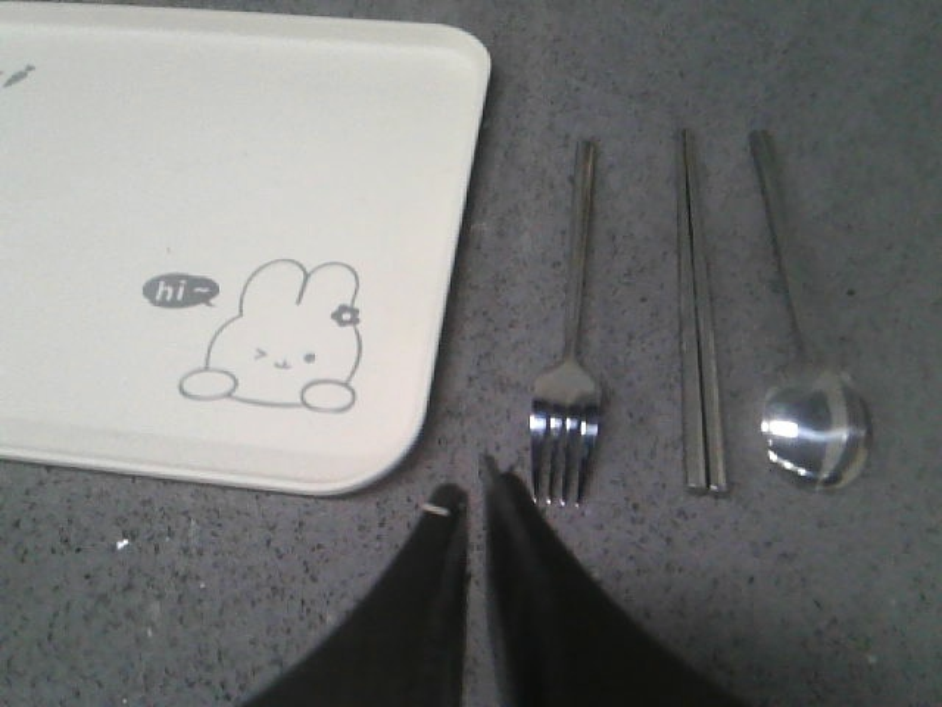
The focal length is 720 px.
Q: When the rabbit line drawing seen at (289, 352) is dragged toward the photo's centre, which side of it leads, right or left?
A: Right.
Q: Would nudging the camera leftward bring the rabbit line drawing closer to the middle of the view?
A: Yes.
